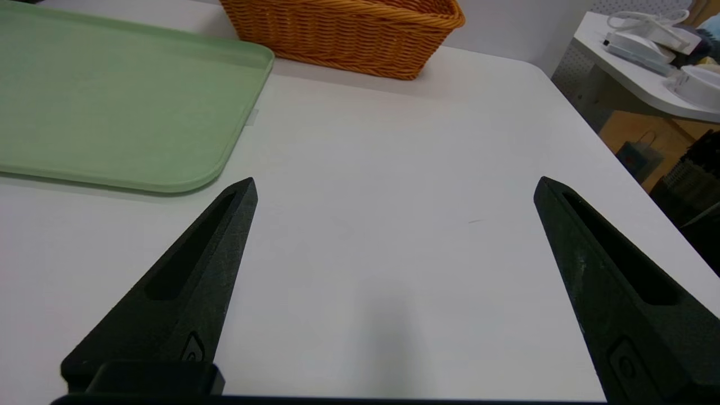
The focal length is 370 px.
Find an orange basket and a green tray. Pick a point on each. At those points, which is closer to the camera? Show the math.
Orange basket: at (373, 37), depth ≈ 41.2 cm
Green tray: at (128, 94), depth ≈ 33.5 cm
Depths: 33.5 < 41.2
Closer to the camera: green tray
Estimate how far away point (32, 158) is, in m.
0.26
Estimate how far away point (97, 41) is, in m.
0.40
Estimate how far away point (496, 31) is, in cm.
57.6
